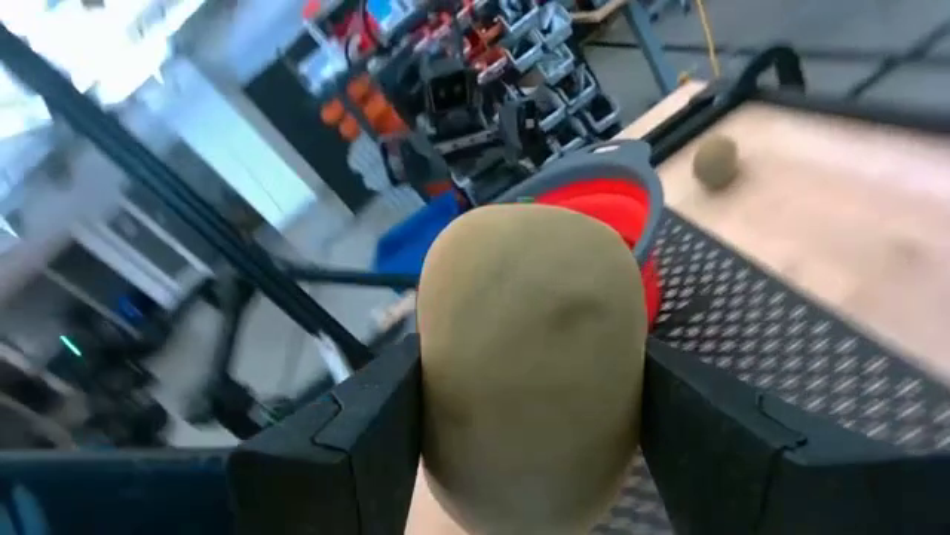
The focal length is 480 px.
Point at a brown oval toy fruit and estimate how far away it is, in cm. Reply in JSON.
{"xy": [532, 312], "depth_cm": 8.4}
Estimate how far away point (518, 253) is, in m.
0.09
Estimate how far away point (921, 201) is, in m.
0.42
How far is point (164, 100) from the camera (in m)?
4.08
